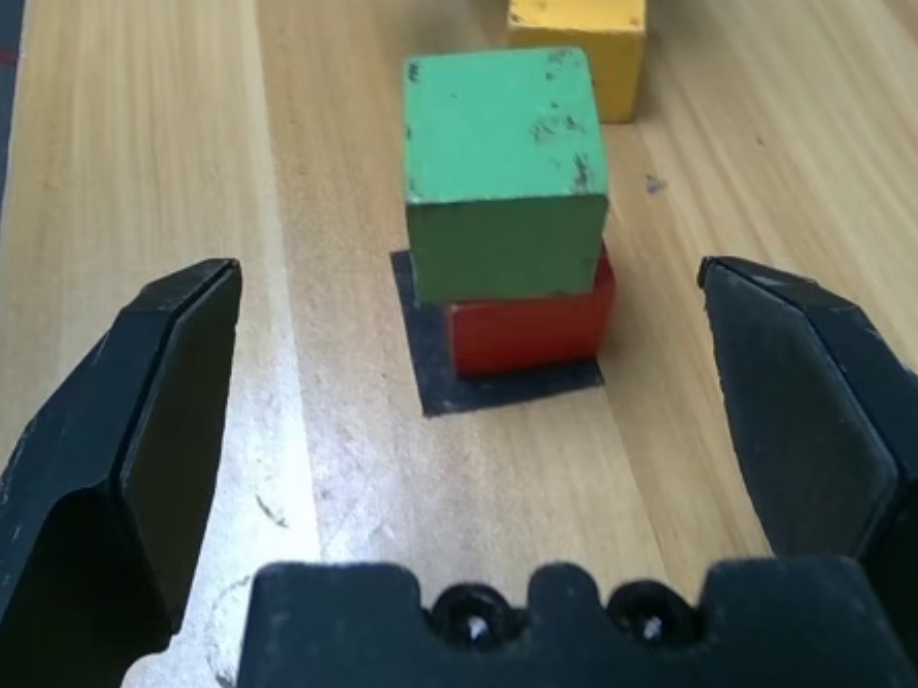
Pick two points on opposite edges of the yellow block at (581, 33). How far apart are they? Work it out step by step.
Real span ~ 3.8 cm
Endpoints: (510, 31), (644, 36)
Span in the image = sqrt((644 - 510)**2 + (36 - 31)**2) = 134 px
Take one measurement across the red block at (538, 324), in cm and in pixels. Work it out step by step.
Real span ~ 4.1 cm
Endpoints: (454, 355), (612, 298)
Span in the image = sqrt((612 - 454)**2 + (355 - 298)**2) = 168 px
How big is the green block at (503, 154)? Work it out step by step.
Real span ~ 5.4 cm
Endpoints: (498, 52), (512, 297)
Span in the image = sqrt((512 - 498)**2 + (297 - 52)**2) = 245 px
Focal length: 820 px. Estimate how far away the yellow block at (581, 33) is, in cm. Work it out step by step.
Depth = focal length * real span / span in the image = 820 * 3.8 / 134 = 23.3 cm
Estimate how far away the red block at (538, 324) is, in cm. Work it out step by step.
Depth = focal length * real span / span in the image = 820 * 4.1 / 168 = 20.0 cm
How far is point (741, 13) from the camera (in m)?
0.28
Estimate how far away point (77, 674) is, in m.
0.08
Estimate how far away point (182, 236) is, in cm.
25.3
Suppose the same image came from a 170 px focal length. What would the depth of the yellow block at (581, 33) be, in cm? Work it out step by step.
Depth = focal length * real span / span in the image = 170 * 3.8 / 134 = 4.8 cm
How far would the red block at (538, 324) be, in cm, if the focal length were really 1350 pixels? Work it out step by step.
Depth = focal length * real span / span in the image = 1350 * 4.1 / 168 = 32.9 cm
